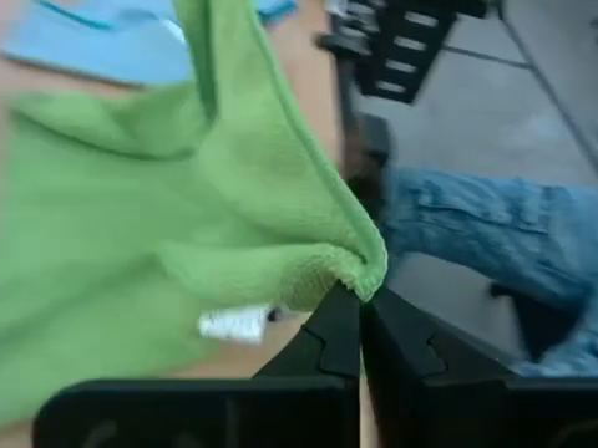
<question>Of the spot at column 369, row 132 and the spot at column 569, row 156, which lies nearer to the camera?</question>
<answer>the spot at column 369, row 132</answer>
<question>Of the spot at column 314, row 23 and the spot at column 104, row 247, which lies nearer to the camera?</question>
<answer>the spot at column 104, row 247</answer>
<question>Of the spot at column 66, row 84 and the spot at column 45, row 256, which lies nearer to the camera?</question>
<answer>the spot at column 45, row 256</answer>
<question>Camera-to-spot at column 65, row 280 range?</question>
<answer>250 millimetres</answer>
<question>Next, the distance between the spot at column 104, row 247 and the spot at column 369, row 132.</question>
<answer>209 millimetres</answer>
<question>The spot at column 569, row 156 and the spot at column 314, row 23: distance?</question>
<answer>1977 millimetres</answer>
